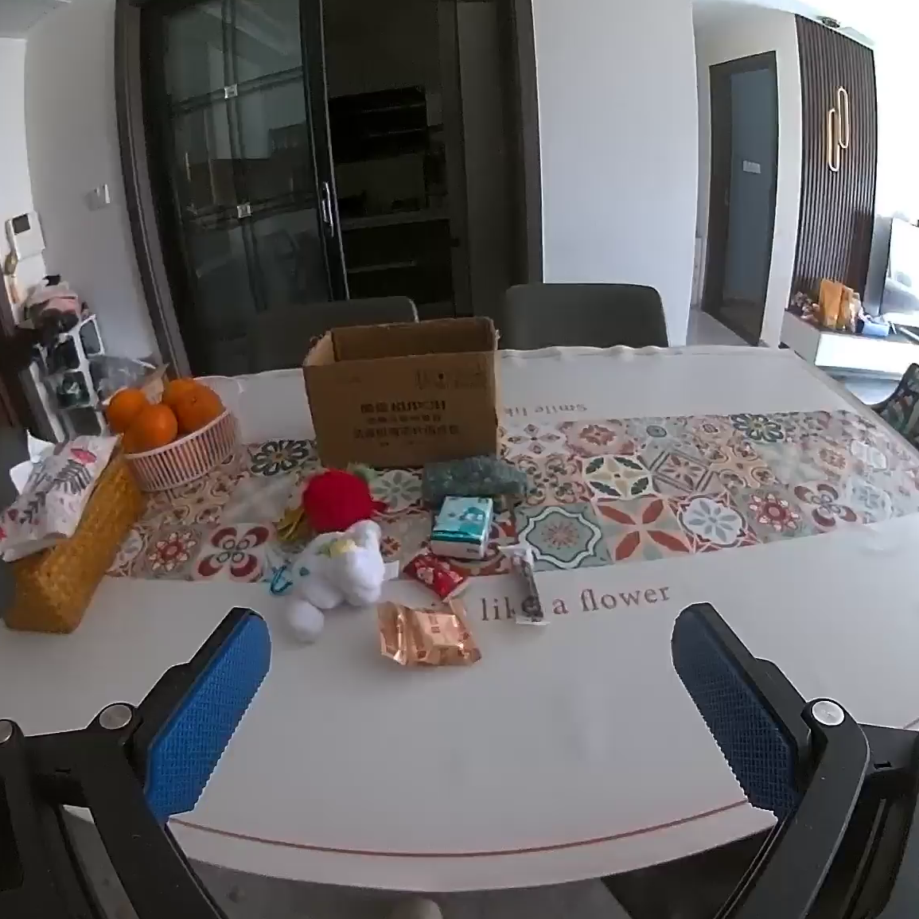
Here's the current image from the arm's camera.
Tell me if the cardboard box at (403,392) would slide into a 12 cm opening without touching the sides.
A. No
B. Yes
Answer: A.
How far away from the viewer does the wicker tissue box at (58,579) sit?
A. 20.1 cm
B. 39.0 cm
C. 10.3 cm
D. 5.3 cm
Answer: B.
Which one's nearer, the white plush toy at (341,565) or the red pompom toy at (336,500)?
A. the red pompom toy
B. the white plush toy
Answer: B.
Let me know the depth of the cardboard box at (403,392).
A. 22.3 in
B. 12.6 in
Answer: A.
